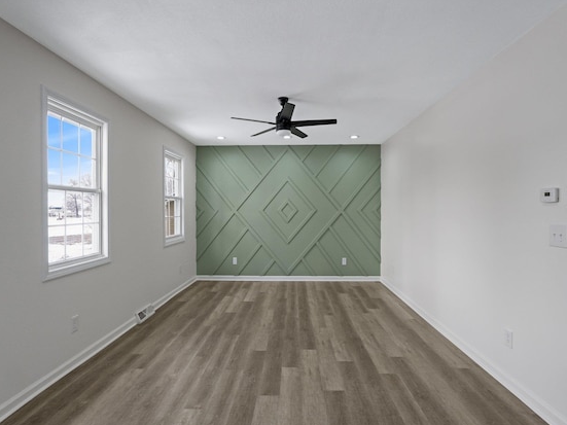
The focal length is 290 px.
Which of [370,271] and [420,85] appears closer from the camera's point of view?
[420,85]

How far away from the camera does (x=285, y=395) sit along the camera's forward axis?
208cm

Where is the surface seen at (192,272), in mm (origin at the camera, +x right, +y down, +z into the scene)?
(-1725, 1144, 5472)

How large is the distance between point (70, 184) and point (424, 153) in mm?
3907

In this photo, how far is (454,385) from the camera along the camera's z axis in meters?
2.19

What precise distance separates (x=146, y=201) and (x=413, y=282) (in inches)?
150

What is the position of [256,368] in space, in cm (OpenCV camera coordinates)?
(-23, 134, 243)

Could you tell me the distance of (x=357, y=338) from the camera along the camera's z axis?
302 centimetres

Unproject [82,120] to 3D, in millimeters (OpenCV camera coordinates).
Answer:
(-1916, -874, 2764)

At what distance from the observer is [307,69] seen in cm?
254

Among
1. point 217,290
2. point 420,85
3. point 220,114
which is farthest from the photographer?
point 217,290

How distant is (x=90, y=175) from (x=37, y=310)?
1322 millimetres

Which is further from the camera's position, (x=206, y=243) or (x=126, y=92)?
(x=206, y=243)

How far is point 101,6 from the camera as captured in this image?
180cm

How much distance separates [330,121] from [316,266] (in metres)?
3.11

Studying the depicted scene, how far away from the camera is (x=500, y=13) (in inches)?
71.6

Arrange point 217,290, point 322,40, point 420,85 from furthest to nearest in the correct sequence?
point 217,290 > point 420,85 > point 322,40

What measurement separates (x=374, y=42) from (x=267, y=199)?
3.73 m

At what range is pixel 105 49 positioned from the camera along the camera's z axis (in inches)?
90.0

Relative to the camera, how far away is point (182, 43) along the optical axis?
218 centimetres

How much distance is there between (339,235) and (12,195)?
4628 millimetres

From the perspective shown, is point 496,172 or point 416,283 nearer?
point 496,172

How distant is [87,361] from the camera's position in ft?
8.48
